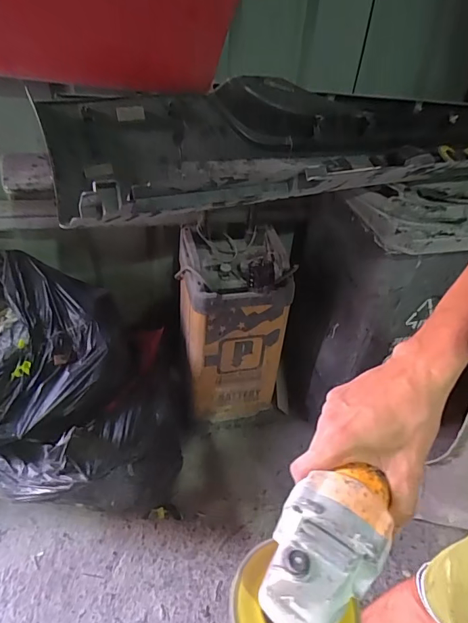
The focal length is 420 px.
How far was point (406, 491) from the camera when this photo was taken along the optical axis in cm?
30.6

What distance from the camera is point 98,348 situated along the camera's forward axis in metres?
1.152

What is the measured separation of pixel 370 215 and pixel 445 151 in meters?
0.263

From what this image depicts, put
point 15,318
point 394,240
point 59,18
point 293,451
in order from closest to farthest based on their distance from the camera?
point 394,240 → point 59,18 → point 15,318 → point 293,451

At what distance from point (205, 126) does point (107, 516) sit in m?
1.106

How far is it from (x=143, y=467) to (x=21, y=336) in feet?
1.653

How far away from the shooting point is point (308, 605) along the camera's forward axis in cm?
27.1

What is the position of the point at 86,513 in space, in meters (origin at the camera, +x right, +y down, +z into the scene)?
(-0.435, 0.600, 1.253)

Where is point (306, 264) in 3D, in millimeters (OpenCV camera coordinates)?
(223, -144, 1301)

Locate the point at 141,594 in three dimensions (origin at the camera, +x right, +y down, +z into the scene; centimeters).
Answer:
(-24.3, 74.1, 110.8)

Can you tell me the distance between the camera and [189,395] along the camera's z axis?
1603 millimetres

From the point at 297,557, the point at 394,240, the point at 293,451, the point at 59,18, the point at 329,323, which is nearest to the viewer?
the point at 297,557

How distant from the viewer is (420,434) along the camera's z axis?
0.308 m

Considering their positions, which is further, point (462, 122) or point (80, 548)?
point (80, 548)

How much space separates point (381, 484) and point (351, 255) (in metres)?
0.919

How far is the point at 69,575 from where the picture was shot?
1.133m

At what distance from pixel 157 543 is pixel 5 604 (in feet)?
1.293

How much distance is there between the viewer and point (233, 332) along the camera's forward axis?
4.115ft

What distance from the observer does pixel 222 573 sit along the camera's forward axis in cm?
115.6

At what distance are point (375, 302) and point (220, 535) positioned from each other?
0.804 metres

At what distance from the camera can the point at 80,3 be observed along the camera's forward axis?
0.967 metres

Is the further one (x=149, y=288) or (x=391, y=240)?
(x=149, y=288)

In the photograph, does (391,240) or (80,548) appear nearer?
(391,240)
